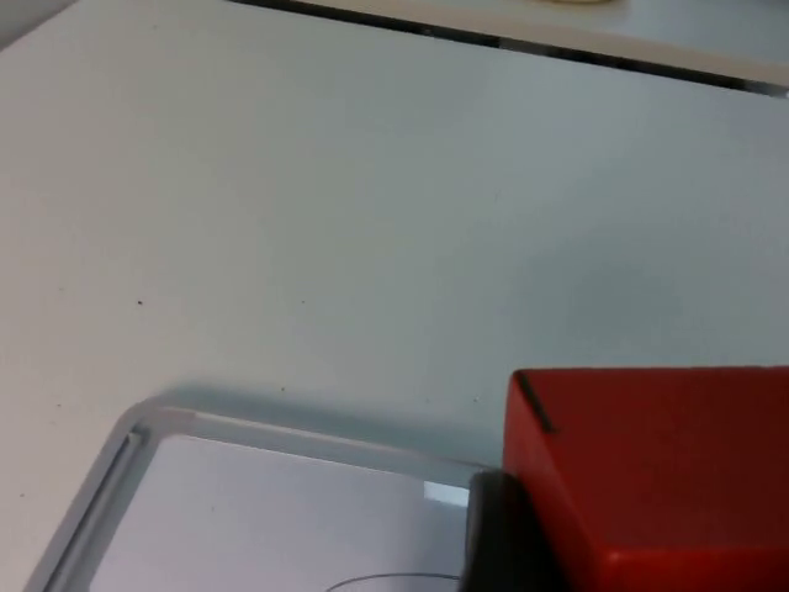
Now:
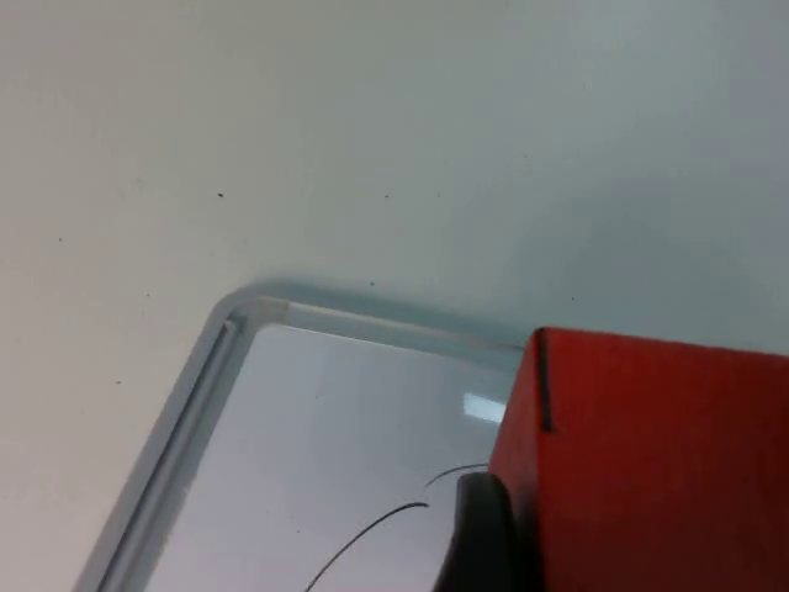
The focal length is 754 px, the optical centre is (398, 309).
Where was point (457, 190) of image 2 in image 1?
[375, 293]
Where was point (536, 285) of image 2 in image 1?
[445, 389]
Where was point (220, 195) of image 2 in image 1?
[138, 301]
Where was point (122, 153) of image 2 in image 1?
[45, 259]
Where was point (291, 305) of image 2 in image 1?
[198, 414]
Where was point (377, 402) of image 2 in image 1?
[276, 516]
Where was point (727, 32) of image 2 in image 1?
[641, 137]
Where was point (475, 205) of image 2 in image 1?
[390, 308]
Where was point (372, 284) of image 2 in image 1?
[283, 390]
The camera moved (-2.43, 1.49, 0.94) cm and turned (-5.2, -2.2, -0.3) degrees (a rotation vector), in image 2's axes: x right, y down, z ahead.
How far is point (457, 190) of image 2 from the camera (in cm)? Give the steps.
In image 1: (375, 293)
Lens distortion: small
With the camera's turn undone = (375, 293) rotated by (5.2, 2.2, 0.3) degrees = (404, 224)
Shift in x = 404 - 457 = -53 px
Pixels from centre = 404 - 398 = 6 px
Depth = (focal length * move right - pixels from centre * move ahead) / shift = (754 * (-2.43) - 6 * 0.94) / (-53) = (-1832.22 - 5.64) / (-53) = -1837.86 / (-53) = 34.7 cm
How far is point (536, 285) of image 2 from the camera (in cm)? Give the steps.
In image 1: (445, 389)
Lens distortion: small
With the camera's turn undone = (445, 389) rotated by (5.2, 2.2, 0.3) degrees = (474, 321)
Shift in x = 474 - 536 = -62 px
Pixels from centre = 474 - 398 = 76 px
Depth = (focal length * move right - pixels from centre * move ahead) / shift = (754 * (-2.43) - 76 * 0.94) / (-62) = (-1832.22 - 71.44) / (-62) = -1903.66 / (-62) = 30.7 cm
